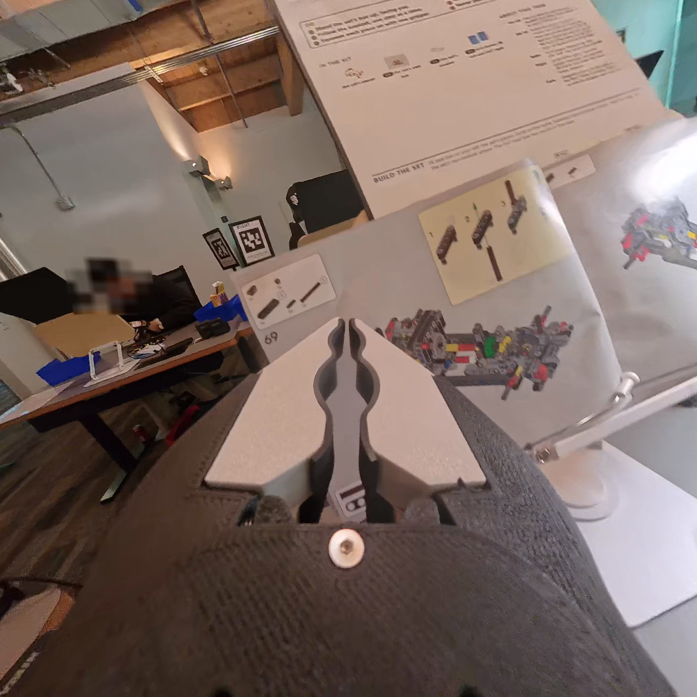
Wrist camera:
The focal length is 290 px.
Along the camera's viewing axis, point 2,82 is 7.4 feet out.
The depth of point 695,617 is 0.8 feet.
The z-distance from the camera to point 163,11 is 9.7 feet.
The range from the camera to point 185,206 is 11.9 feet.
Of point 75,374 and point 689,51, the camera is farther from point 689,51.
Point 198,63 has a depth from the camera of 13.7 feet.
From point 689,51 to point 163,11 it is 20.2 feet.
